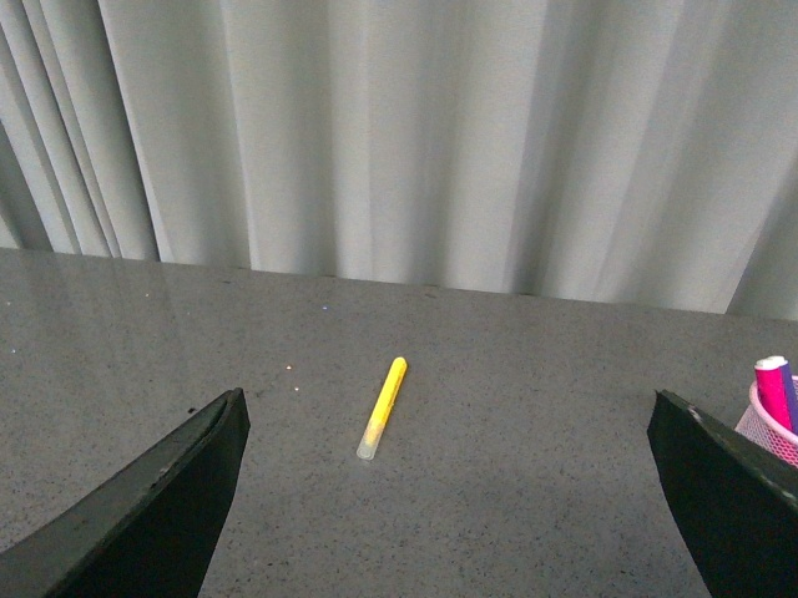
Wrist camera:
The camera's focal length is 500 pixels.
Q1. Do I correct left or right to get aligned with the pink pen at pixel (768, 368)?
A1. right

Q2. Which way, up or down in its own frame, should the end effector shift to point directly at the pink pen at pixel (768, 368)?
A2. down

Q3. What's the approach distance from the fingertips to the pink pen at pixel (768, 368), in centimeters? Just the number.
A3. 21.5

